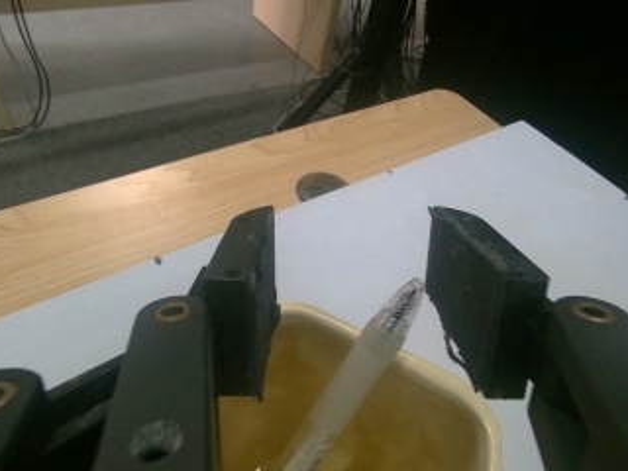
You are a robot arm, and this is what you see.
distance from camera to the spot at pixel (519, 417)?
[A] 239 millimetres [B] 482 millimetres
A
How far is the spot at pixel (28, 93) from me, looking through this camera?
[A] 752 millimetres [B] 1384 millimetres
B
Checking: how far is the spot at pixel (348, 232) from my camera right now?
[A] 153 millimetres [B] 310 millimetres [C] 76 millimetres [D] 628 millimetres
B
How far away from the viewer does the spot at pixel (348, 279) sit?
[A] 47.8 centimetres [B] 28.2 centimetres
B
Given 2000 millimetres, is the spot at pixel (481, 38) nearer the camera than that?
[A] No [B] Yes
B
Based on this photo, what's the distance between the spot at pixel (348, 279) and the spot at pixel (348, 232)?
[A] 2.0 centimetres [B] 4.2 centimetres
B
